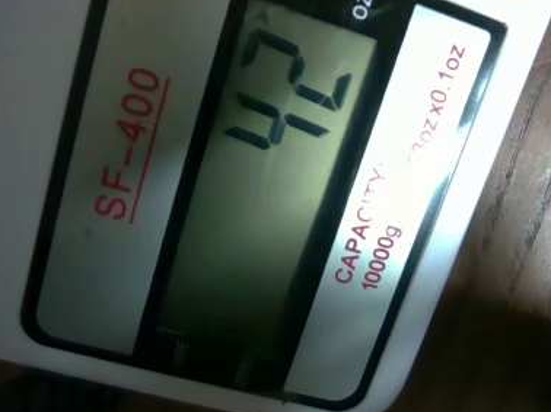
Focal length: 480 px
**Find the gripper-frame vertical offset from the pointing axis to the scale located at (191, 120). Use centimeters. Number only. Use signs: + is down.**
-5.2

**Right or left: which way to slide the gripper toward the scale?**
left

**What distance lies between the display located at (302, 58) and the tips of the gripper in centimeters? Number only.**
6.1

**I'd like the distance from the camera to the scale. Use centimeters. Number only.**
7.0

